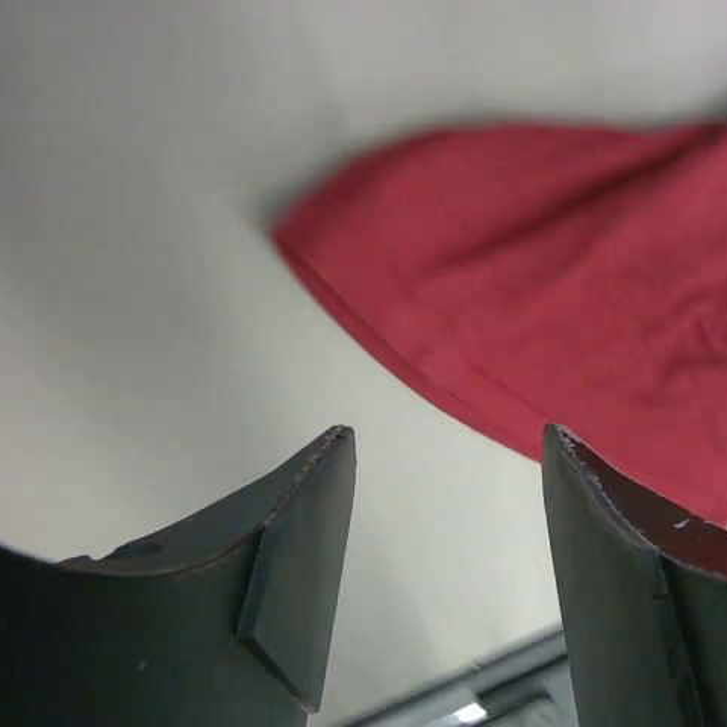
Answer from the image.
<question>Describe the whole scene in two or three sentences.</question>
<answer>A piece of red fabric with soft wrinkles lies on a pale, plain surface, running out of view on the right. Two dark gripper fingers reach in from the bottom corners, with a gap between them. Part of a grey and dark object with a bright highlight shows at the bottom edge.</answer>
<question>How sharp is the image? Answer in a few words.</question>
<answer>Soft and somewhat blurry.</answer>
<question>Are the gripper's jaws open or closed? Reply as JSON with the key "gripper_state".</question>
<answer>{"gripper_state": "open"}</answer>
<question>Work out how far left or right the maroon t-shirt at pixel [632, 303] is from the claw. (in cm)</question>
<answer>9.9 cm right</answer>
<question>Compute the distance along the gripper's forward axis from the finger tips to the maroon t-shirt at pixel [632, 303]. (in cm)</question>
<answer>~14.7 cm</answer>
